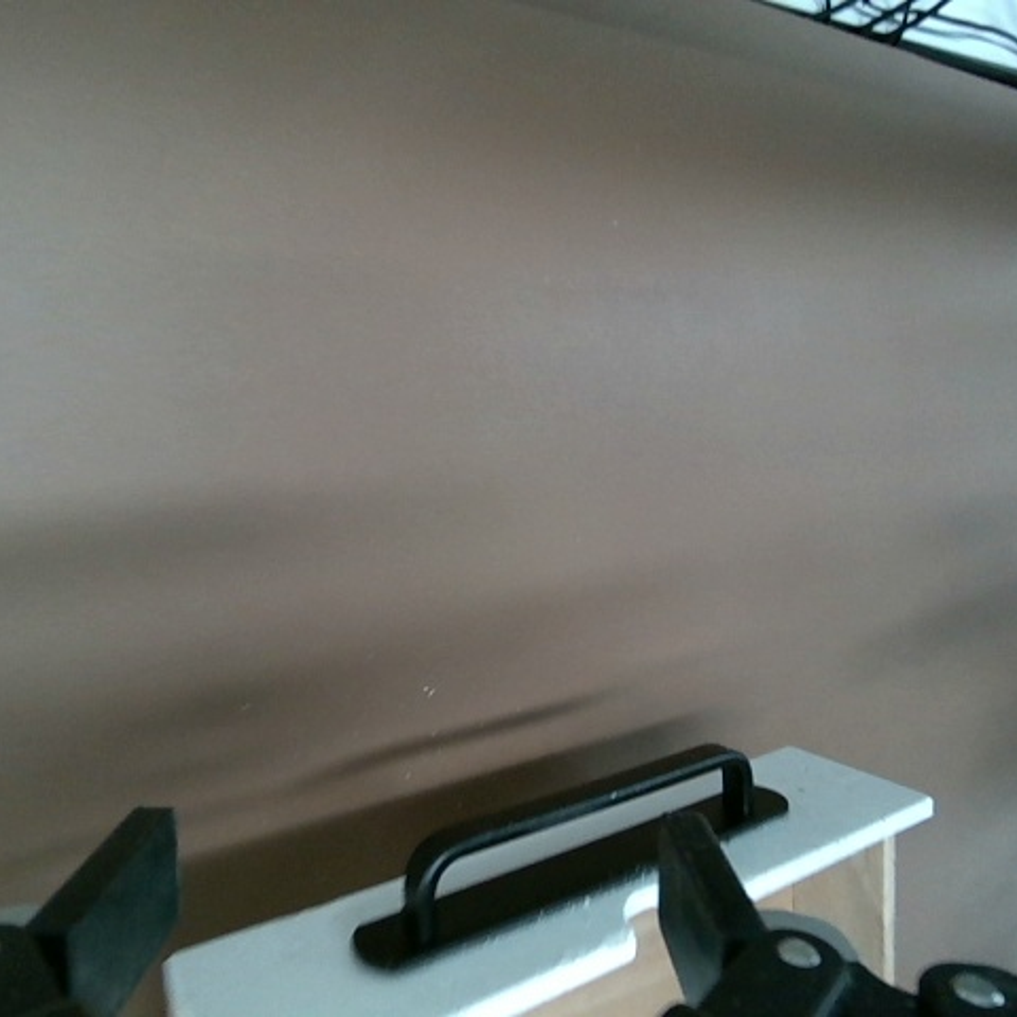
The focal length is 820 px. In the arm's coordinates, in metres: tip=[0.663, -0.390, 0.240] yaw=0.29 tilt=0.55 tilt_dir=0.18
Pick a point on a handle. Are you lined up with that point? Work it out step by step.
Handle: pixel (450, 846)
Where the gripper would land: (169, 594)
Offset right in the image ≈ 0.066 m
Offset up in the image ≈ -0.077 m
Image right, in the arm's axes = (cos(yaw), sin(yaw)) = (cos(0.29), sin(0.29)) = (0.958, 0.286)
Image up, in the arm's axes = (-sin(yaw), cos(yaw)) = (-0.286, 0.958)
Move = offset right × image right + offset up × image up = 0.066 × (0.958, 0.286) + (-0.077) × (-0.286, 0.958) = (0.085, -0.055) m
Goal = tip + move = (0.663, -0.390) + (0.085, -0.055) = (0.748, -0.445) m
Length of the move = √(0.085² + (-0.055)²) = 0.101 m
Lined up (within 0.02 m)? 0.101 ≥ 0.02, so no
